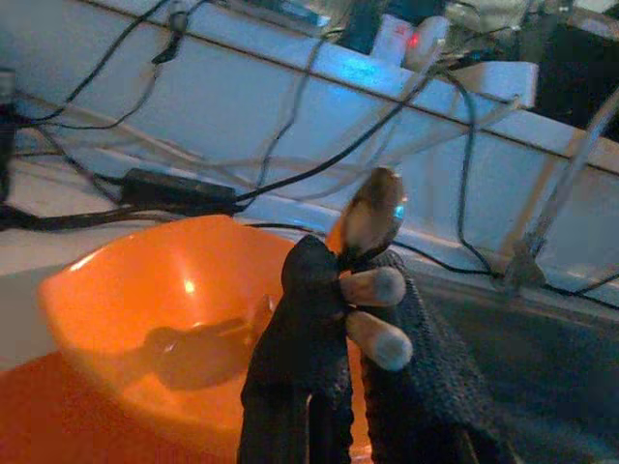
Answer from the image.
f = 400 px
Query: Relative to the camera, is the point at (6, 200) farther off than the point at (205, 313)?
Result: Yes
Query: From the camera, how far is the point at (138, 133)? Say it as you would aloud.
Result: Forty-eight centimetres
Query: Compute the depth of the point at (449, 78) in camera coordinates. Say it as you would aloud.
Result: Forty-eight centimetres
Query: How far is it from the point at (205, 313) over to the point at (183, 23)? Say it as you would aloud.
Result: Thirty-one centimetres
